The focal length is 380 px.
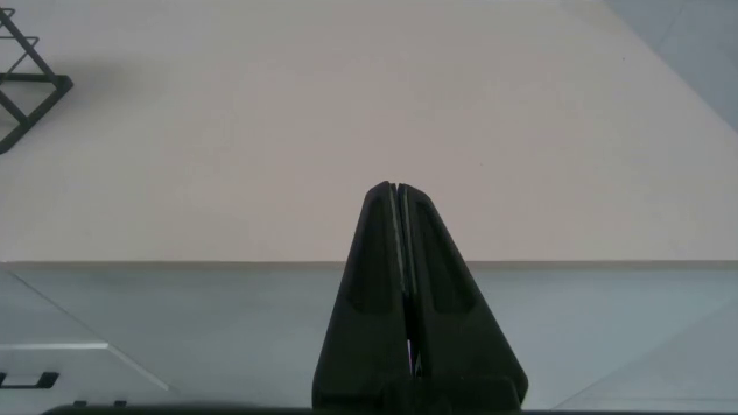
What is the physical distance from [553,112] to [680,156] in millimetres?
155

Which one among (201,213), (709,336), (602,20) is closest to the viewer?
(201,213)

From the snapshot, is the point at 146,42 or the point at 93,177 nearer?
the point at 93,177

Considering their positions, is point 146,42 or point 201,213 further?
point 146,42

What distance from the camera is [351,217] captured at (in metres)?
0.401

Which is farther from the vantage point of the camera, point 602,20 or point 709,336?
point 602,20

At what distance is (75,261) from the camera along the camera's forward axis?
367 mm

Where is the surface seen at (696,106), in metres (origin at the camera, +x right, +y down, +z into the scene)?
(0.451, -0.139, 0.520)

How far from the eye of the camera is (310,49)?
618mm

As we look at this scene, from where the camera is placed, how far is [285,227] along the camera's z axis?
15.43 inches

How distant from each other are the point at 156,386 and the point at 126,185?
0.469 metres

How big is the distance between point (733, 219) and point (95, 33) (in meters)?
0.927

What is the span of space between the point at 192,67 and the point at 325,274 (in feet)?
1.330

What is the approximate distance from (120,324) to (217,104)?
0.318 meters

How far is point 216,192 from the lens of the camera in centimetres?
41.9

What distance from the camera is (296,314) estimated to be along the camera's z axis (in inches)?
18.04

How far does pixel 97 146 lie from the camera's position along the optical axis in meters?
0.459

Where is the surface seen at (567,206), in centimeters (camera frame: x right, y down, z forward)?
(21.5, -0.1, 41.1)

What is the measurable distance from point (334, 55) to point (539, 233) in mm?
416

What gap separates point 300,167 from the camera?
17.56 inches

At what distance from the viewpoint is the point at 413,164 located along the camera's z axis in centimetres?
45.3

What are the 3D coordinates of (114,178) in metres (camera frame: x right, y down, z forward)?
(-0.288, -0.032, 0.427)

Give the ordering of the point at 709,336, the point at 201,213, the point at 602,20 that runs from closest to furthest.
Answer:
the point at 201,213 < the point at 709,336 < the point at 602,20
